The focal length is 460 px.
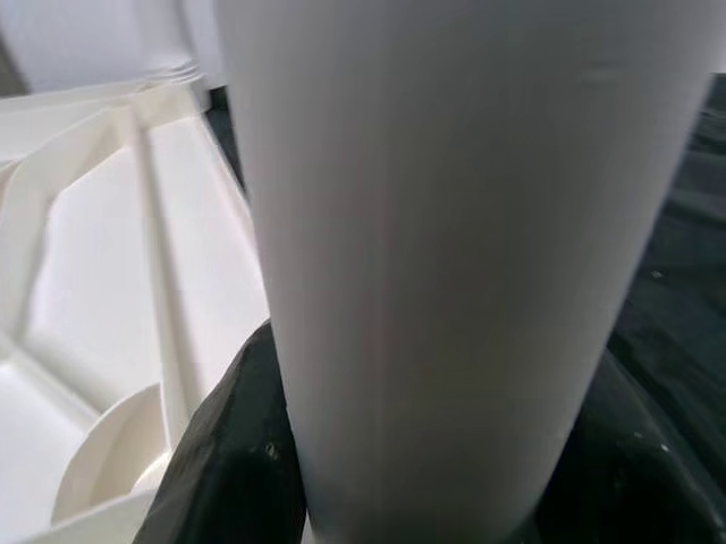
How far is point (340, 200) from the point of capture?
1.89 inches

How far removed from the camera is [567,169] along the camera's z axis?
4.5 centimetres

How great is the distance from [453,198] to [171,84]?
0.444 m

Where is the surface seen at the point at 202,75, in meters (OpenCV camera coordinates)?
(-0.148, -0.176, 0.425)

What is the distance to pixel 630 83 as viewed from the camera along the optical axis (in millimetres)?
42

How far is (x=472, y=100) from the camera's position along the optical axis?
4.1 centimetres

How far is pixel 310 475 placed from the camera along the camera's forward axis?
6.1 centimetres

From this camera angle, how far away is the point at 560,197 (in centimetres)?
4.6

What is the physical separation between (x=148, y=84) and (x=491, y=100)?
451 millimetres

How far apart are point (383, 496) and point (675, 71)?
5.6 centimetres

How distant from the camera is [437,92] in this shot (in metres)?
0.041

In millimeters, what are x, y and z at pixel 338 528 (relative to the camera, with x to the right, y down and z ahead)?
(-3, 36, 63)

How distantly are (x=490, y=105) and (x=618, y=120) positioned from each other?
0.042 ft

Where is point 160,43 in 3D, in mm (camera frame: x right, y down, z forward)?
(-179, -197, 406)

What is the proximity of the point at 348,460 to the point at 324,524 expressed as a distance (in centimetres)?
1.5

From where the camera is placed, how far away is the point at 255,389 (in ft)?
0.201

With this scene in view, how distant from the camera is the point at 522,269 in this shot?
0.164 ft

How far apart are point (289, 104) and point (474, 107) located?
1.8 cm
